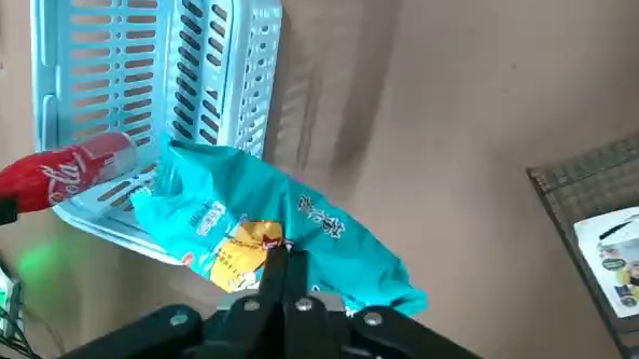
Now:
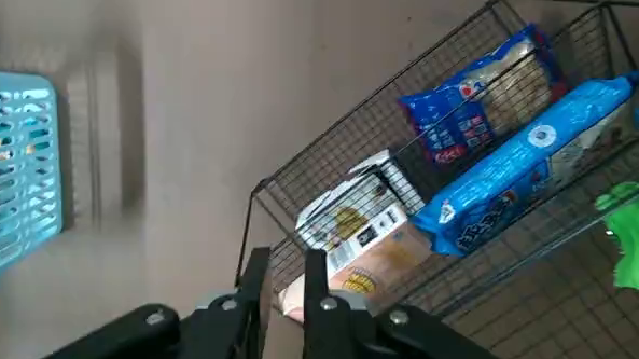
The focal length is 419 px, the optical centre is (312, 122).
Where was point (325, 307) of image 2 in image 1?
on the gripper
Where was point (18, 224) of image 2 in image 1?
hidden
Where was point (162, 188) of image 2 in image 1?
[389, 151]
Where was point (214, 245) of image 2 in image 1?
[438, 230]
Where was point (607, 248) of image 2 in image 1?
out of view
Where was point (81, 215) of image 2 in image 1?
[282, 160]
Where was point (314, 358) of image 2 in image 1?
on the gripper
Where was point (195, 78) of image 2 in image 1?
[472, 25]
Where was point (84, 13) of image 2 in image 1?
out of view
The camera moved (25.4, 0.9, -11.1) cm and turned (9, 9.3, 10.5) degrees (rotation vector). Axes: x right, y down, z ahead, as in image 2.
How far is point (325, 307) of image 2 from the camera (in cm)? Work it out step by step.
Match in image 1: it moves with the camera, so can't triangulate
Depth by eye ≈ 10.7 cm
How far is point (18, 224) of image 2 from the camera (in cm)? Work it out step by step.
Match in image 1: hidden, so can't triangulate
Depth by eye ≈ 56.5 cm
